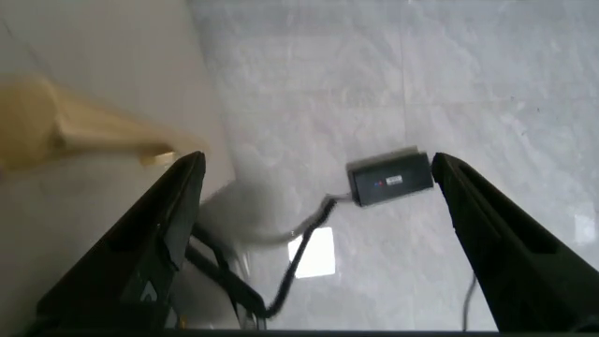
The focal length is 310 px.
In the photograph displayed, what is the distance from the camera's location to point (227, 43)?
2.359 ft

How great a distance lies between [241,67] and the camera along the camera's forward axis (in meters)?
0.731

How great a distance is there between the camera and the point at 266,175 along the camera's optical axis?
0.750 m

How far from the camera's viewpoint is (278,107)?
750 mm

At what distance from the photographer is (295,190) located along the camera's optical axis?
0.760 metres

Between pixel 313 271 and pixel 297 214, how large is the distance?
152 millimetres

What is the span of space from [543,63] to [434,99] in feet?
1.073

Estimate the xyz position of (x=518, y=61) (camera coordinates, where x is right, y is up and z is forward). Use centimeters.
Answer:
(59.0, 28.6, 81.8)

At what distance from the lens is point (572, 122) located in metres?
0.856

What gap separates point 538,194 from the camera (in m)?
0.859

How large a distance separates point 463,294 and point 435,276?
0.100 metres

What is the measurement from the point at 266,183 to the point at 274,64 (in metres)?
0.291

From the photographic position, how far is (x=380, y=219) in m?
0.785

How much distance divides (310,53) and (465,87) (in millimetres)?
424

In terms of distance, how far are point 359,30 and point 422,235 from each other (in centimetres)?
54.9

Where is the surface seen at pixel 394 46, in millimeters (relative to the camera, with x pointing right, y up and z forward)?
(243, 307, 773)

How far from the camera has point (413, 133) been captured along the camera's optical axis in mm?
797

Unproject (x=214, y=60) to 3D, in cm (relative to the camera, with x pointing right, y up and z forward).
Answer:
(-19.7, 25.2, 71.9)
